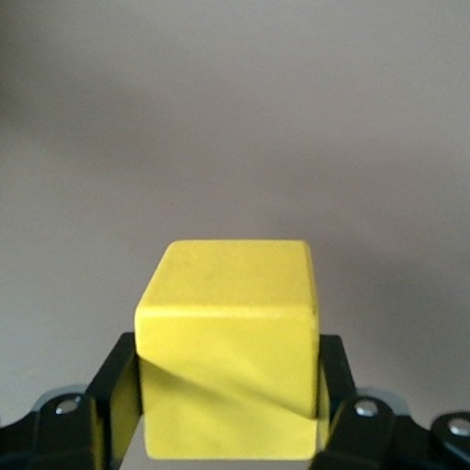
Width-wise, the yellow block located at (x=229, y=347) comes in at 4.9 centimeters.
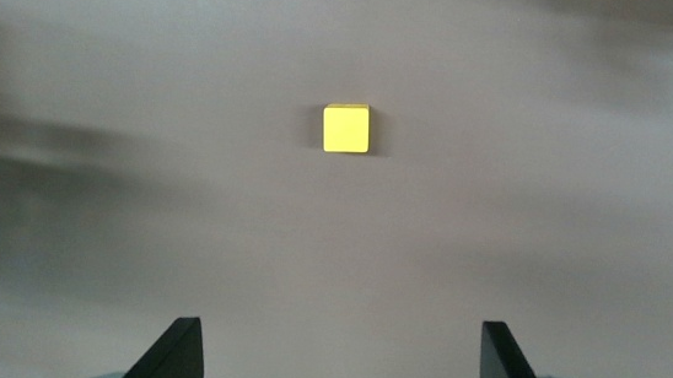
Width-wise, the block located at (x=346, y=129) comes in at 5.5 centimeters.
